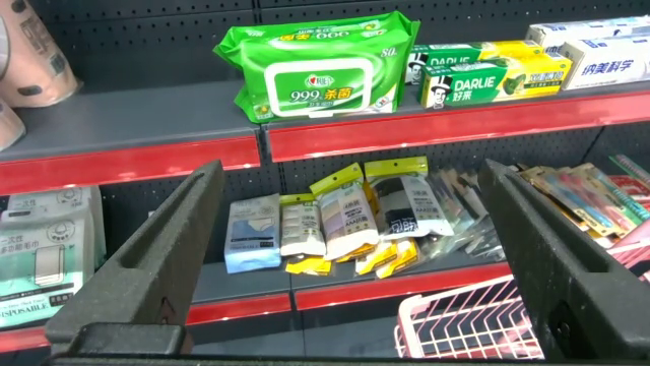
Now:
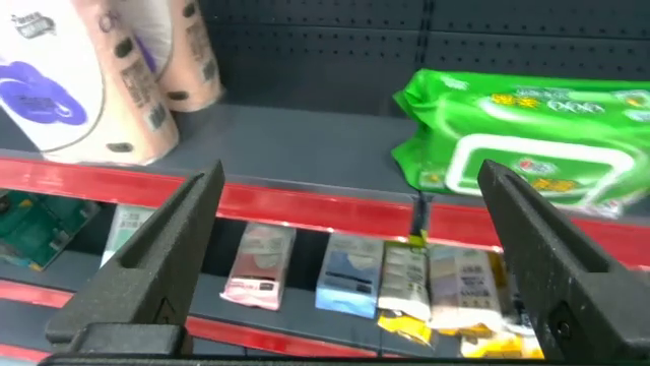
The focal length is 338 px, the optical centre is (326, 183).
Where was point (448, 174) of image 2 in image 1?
[270, 102]
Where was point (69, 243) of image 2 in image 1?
out of view
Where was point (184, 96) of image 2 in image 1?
[36, 90]
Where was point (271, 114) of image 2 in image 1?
[131, 94]
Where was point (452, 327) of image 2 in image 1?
[345, 254]
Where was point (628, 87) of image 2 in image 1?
[368, 20]
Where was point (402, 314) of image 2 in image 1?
[304, 256]
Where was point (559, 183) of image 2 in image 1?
[342, 91]
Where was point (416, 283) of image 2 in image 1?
[311, 227]
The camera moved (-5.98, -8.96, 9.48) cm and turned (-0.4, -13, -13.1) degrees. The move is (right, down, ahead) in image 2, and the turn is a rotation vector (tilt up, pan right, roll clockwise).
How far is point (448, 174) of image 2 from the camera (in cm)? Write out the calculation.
Match in image 1: (270, 102)
Lens distortion: small
Corrected for the turn = (270, 102) rotated by (0.4, 13, 13.1) degrees = (367, 98)
Shift in x = 367 - 448 = -81 px
Pixels from centre = 367 - 326 = 41 px
Depth = (focal length * move right - pixels from centre * move ahead) / shift = (338 * (-5.98) - 41 * 9.48) / (-81) = (-2021.24 - 388.68) / (-81) = -2409.92 / (-81) = 29.8 cm
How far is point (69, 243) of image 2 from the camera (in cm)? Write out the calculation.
Match in image 1: out of view, so can't triangulate
Depth: about 79.2 cm
